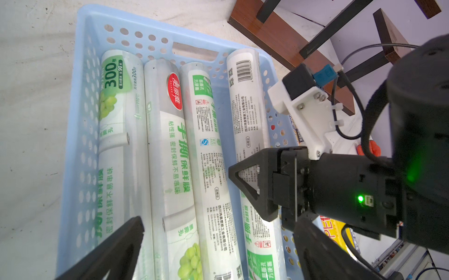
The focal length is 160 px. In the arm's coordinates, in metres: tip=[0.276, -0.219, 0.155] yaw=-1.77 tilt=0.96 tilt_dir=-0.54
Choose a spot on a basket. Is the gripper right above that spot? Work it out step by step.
Basket: pixel (82, 72)
Where the gripper would land: (185, 220)
Error right in the image ≈ -0.113 m
Error up in the image ≈ 0.115 m
Image right, in the arm's axes = (cos(yaw), sin(yaw)) = (cos(-1.77), sin(-1.77)) = (-0.198, -0.980)
Image up, in the arm's axes = (-sin(yaw), cos(yaw)) = (0.980, -0.198)
Move = error right × image right + error up × image up = -0.113 × (-0.198, -0.980) + 0.115 × (0.980, -0.198) = (0.135, 0.088) m
Target = tip + move = (0.276, -0.219) + (0.135, 0.088) = (0.411, -0.131) m
Distance to move = √(0.135² + 0.088²) = 0.161 m
Lined up (within 0.02 m)? 0.161 ≥ 0.02, so no
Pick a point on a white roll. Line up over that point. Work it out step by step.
White roll: pixel (245, 101)
Where the gripper would land: (185, 220)
Error right in the image ≈ 0.058 m
Error up in the image ≈ 0.134 m
Image right, in the arm's axes = (cos(yaw), sin(yaw)) = (cos(-1.77), sin(-1.77)) = (-0.198, -0.980)
Image up, in the arm's axes = (-sin(yaw), cos(yaw)) = (0.980, -0.198)
Move = error right × image right + error up × image up = 0.058 × (-0.198, -0.980) + 0.134 × (0.980, -0.198) = (0.120, -0.083) m
Target = tip + move = (0.276, -0.219) + (0.120, -0.083) = (0.396, -0.302) m
Distance to move = √(0.120² + (-0.083)²) = 0.146 m
Lined up to begin with (within 0.02 m)? 0.146 ≥ 0.02, so no
